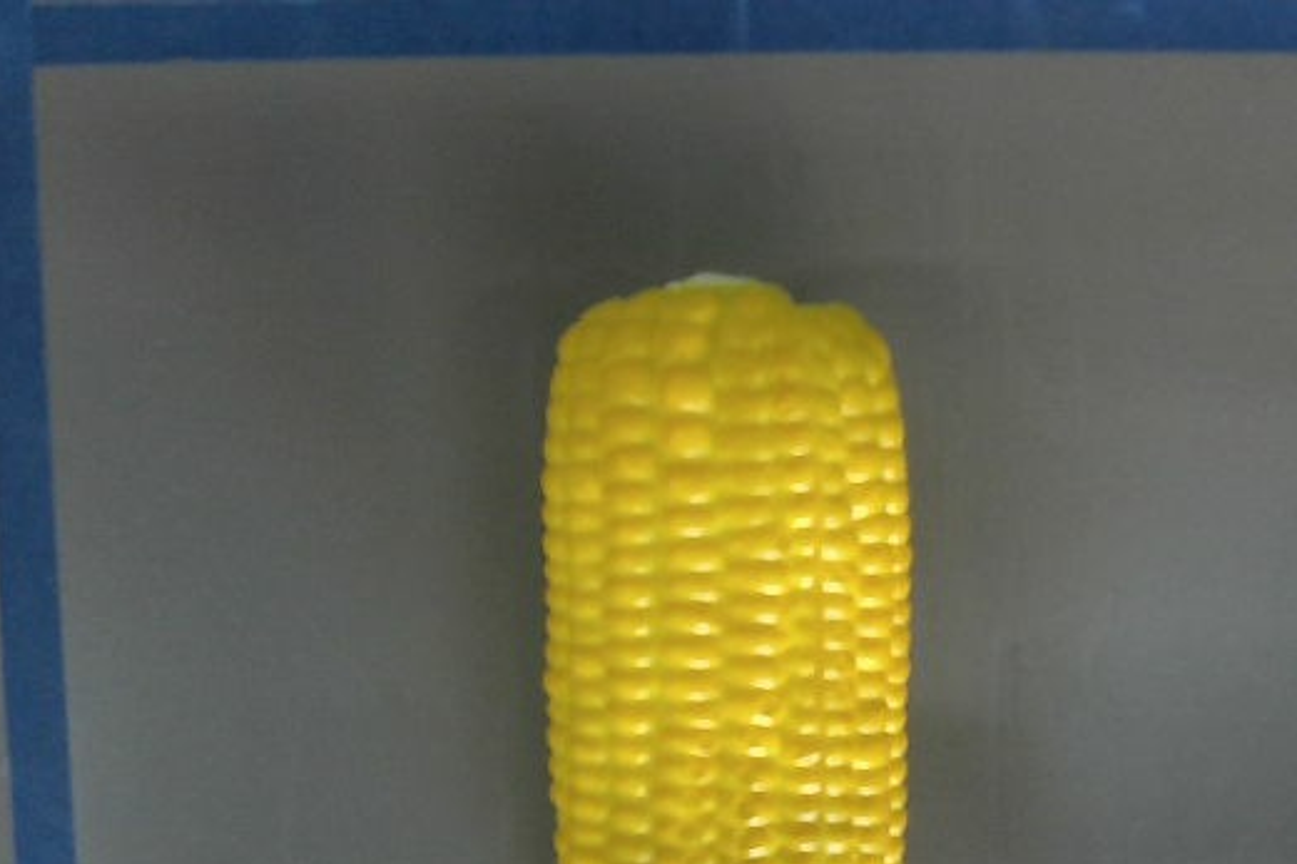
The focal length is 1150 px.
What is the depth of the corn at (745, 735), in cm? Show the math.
Actual size ≈ 4.8 cm
Edges: (552, 738), (905, 734)
Size in pixels = √((905 − 552)² + (738 − 734)²) = 353 px
Distance from the camera = focal length × actual size ÷ size in pixels = 1150 × 4.8 ÷ 353 = 15.6 cm
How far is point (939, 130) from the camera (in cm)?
18.6
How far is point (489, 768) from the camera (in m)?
0.188
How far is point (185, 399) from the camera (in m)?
0.183
